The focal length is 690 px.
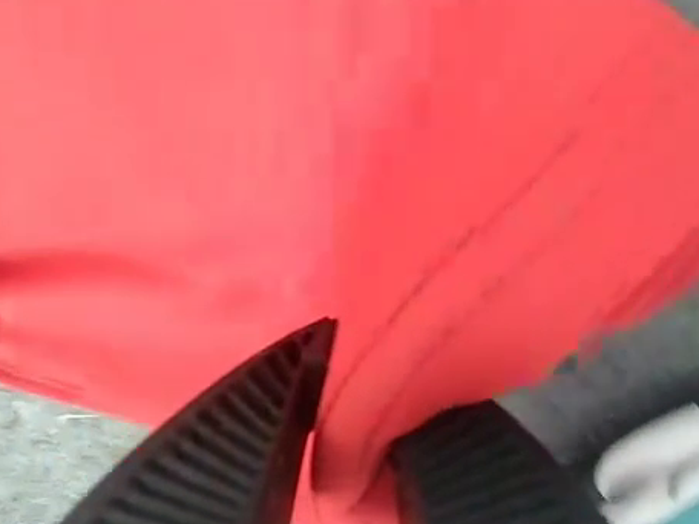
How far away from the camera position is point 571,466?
206mm

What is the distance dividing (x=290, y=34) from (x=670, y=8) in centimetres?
7.8

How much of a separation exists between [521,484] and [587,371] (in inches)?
4.18

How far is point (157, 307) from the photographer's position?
0.182 m

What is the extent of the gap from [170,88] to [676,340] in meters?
0.141

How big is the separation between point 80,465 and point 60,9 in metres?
0.147

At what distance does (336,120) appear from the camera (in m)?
0.151

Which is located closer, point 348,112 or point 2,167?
point 348,112

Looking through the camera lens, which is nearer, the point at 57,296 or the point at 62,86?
the point at 62,86

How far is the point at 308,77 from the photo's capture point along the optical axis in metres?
0.147

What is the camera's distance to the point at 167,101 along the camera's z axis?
0.510 ft

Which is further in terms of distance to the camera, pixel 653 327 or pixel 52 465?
pixel 52 465

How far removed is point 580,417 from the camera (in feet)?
0.647

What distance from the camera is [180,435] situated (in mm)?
99

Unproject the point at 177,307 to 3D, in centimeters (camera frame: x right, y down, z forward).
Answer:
(-4.4, 1.1, 18.1)

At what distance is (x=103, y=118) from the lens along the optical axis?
16.0cm

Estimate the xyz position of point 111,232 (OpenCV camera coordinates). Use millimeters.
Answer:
(-58, -8, 174)
